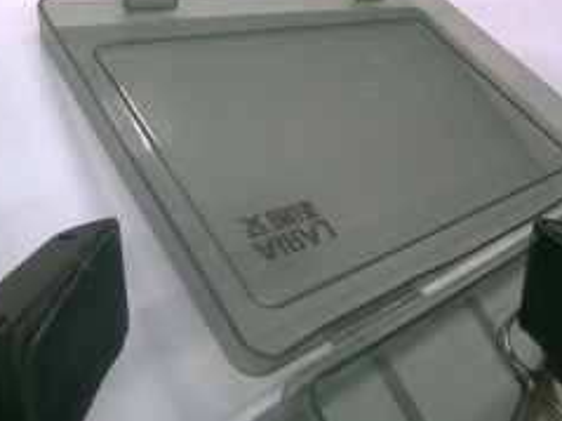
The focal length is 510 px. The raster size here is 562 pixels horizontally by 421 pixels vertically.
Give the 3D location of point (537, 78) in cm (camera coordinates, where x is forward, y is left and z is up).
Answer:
(29.4, -14.7, 7.6)

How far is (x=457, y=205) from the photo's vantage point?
0.674ft

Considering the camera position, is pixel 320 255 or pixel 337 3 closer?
pixel 320 255

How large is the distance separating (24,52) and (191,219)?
0.07m

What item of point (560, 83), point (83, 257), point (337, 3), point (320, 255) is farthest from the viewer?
point (560, 83)

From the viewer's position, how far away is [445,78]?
0.25m

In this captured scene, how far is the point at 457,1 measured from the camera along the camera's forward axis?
304mm

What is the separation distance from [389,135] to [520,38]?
0.16 metres

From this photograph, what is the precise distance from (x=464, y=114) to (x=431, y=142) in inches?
1.37

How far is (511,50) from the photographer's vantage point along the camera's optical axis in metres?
0.30

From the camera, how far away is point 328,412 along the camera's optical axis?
13.9 cm

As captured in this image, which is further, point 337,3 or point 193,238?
point 337,3

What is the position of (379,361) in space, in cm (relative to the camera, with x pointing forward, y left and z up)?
(15.4, -3.0, -4.5)

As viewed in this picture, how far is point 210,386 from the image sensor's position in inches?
5.12

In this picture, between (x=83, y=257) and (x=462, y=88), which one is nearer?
(x=83, y=257)

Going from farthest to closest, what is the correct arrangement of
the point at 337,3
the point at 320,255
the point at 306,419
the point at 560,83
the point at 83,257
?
the point at 560,83, the point at 337,3, the point at 320,255, the point at 306,419, the point at 83,257

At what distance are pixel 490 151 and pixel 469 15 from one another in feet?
0.36

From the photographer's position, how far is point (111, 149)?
153mm

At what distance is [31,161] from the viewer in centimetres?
14.2

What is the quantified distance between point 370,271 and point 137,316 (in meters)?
0.08

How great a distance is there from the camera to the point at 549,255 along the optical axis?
0.08m

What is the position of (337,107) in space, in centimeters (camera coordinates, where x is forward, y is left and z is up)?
(20.6, -2.3, 4.2)

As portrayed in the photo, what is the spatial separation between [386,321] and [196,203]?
70mm
